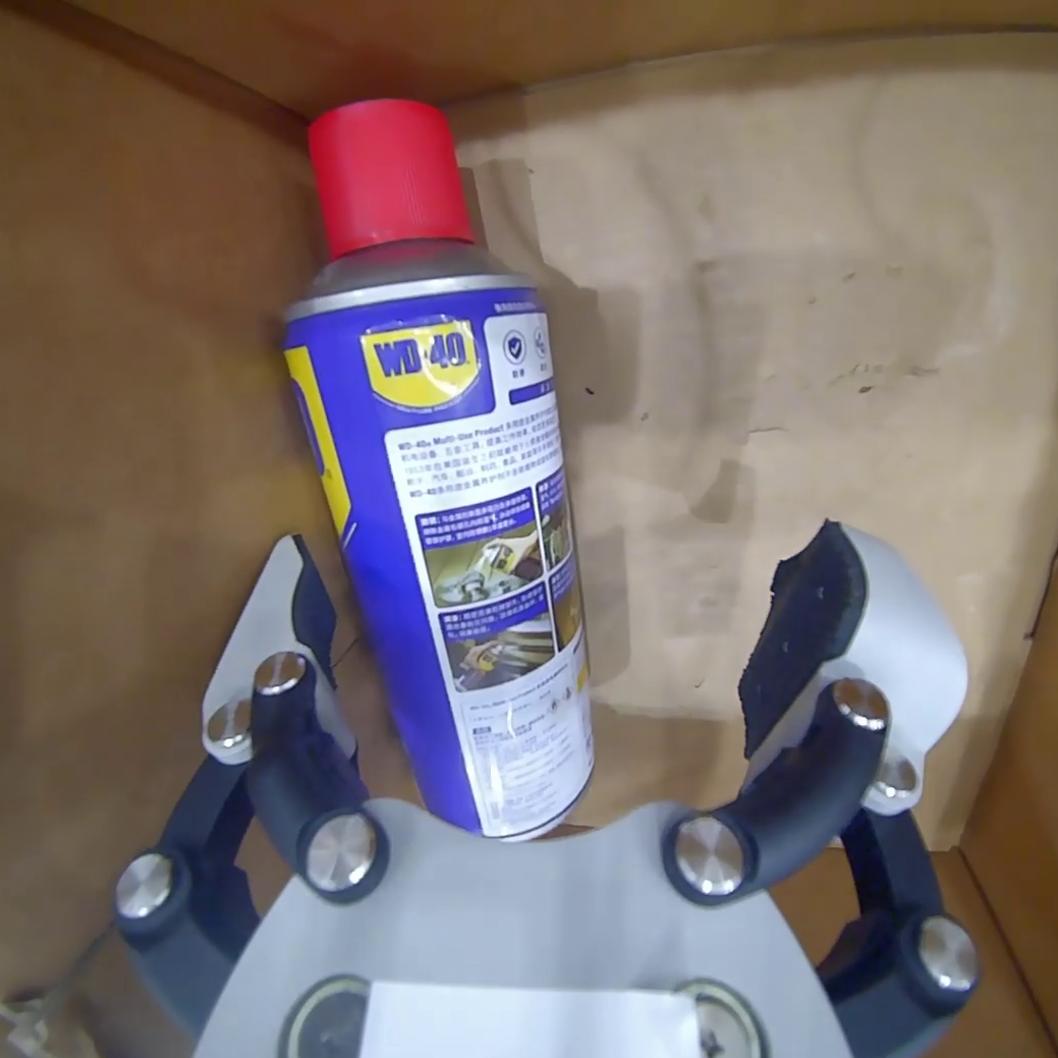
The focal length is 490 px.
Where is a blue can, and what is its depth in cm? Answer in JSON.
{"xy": [442, 507], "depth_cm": 10.5}
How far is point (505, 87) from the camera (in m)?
0.121
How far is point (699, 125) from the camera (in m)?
0.120
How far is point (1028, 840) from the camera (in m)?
0.155
